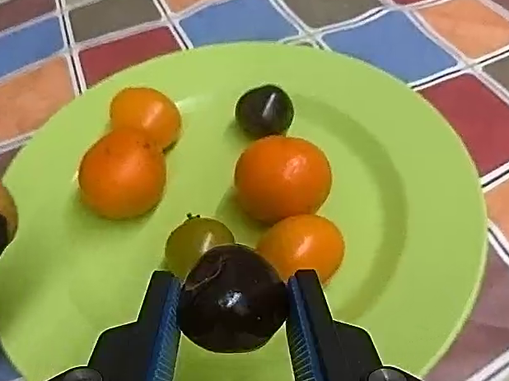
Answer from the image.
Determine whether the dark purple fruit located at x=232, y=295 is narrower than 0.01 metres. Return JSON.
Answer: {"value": false}
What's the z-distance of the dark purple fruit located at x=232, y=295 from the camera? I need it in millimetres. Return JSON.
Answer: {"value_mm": 108}
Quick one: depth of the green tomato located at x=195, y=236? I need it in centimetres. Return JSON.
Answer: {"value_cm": 18.7}
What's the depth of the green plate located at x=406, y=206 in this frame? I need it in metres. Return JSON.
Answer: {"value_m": 0.204}
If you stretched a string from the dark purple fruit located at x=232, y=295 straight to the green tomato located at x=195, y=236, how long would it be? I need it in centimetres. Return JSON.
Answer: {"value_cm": 8.0}
